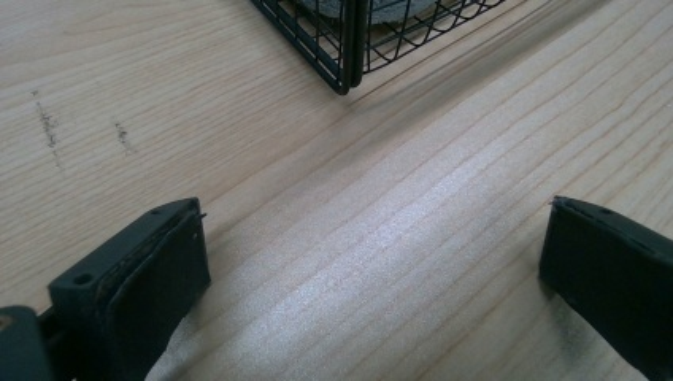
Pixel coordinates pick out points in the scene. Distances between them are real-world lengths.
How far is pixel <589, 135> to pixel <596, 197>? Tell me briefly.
It's about 24 mm.
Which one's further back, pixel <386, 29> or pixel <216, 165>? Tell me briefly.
Pixel <386, 29>, it's more distant.
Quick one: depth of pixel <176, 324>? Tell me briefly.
It's roughly 74 mm from the lens.
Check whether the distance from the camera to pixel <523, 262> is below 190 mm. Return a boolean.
true
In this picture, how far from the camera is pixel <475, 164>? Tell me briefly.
The depth is 114 mm.
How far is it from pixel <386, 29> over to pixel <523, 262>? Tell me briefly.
Close to 104 mm.
